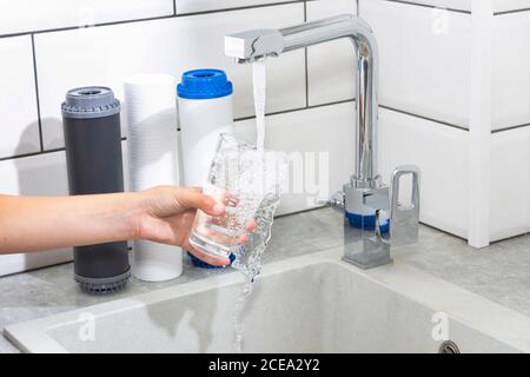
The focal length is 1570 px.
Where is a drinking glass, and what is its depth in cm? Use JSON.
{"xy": [236, 193], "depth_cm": 173.4}
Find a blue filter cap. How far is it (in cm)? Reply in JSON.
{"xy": [204, 84], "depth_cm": 192.3}
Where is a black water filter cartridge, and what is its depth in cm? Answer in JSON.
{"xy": [94, 179], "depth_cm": 187.9}
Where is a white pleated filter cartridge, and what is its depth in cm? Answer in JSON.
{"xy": [152, 161], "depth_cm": 192.3}
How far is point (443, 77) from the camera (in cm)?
202.3
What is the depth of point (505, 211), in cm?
203.8
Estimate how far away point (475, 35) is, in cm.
195.0
